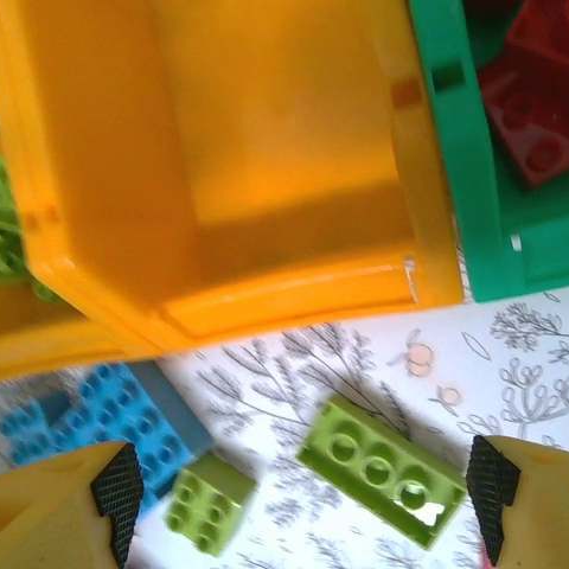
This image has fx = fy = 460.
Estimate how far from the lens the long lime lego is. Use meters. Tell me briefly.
The estimated depth of the long lime lego from the camera is 0.188 m.

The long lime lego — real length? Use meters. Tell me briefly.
Along its longest axis, the long lime lego measures 0.063 m.

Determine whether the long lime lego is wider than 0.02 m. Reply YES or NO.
YES

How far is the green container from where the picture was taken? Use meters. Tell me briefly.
The camera is separated from the green container by 0.109 m.

